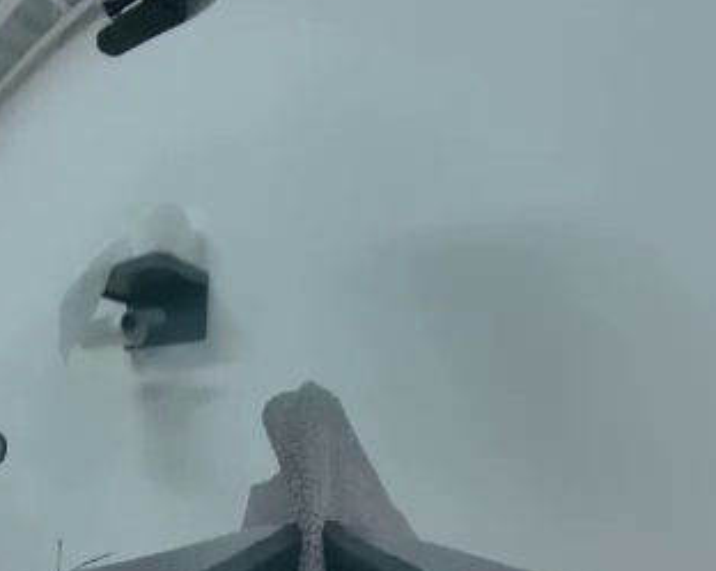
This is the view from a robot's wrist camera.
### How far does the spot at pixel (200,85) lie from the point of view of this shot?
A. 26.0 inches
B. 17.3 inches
A

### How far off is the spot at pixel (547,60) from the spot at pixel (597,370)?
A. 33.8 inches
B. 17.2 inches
B

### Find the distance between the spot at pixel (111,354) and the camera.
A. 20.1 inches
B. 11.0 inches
A

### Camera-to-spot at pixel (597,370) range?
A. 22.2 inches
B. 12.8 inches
B

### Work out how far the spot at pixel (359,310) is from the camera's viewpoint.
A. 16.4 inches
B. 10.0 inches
A

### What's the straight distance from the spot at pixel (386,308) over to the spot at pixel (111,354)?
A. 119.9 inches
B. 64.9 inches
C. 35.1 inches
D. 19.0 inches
D

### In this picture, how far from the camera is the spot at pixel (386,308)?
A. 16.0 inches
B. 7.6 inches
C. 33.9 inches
A

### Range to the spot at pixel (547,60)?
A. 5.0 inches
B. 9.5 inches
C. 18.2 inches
C

